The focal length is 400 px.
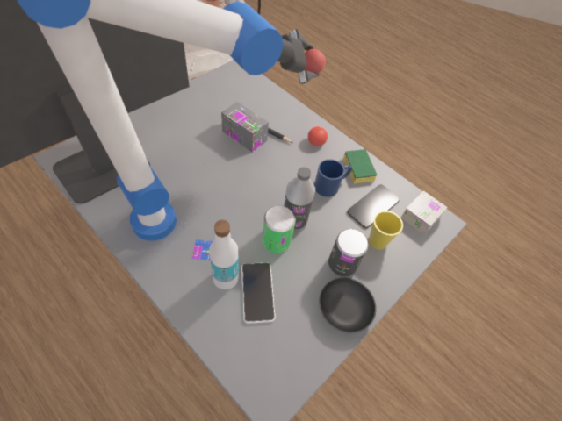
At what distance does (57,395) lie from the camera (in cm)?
159.8

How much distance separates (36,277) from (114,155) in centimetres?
145.7

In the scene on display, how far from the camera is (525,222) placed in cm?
230.1

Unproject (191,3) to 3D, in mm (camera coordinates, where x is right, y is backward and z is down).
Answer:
(-132, -587, -306)

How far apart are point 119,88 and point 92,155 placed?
0.615ft

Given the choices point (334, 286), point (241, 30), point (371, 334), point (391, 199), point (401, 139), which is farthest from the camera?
point (401, 139)

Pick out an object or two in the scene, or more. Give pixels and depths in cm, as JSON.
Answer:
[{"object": "can", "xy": [348, 252], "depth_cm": 88.8}, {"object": "ball", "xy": [314, 60], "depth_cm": 90.6}, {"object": "mug", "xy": [330, 171], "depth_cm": 112.3}, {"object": "phone", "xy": [257, 293], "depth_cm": 92.2}]

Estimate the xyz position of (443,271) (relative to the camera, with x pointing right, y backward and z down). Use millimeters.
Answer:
(846, -2070, 319)

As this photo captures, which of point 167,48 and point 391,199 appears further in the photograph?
point 391,199

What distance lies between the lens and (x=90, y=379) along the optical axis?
164.1 centimetres

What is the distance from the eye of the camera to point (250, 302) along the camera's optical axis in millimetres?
909

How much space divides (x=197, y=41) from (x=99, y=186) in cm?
59.7

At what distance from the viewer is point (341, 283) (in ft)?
3.099

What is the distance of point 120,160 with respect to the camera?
0.763 meters

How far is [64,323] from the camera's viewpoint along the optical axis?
1.761 meters

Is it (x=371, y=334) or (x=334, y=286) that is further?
(x=371, y=334)

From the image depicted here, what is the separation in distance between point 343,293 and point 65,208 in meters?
1.742

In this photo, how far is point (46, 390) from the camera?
63.14 inches
